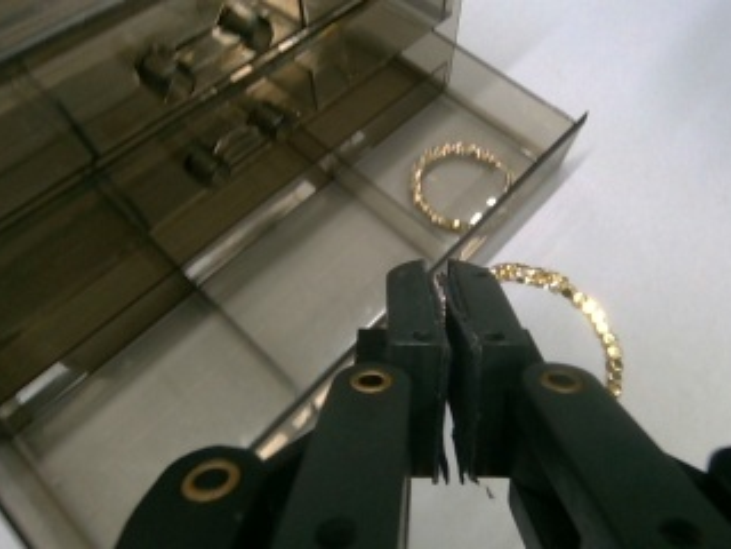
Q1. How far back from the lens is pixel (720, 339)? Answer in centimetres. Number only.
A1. 17.7

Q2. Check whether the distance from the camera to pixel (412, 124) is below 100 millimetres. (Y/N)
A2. N

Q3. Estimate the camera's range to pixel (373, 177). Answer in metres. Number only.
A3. 0.213

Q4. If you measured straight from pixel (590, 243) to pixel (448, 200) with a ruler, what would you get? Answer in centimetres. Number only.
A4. 6.0

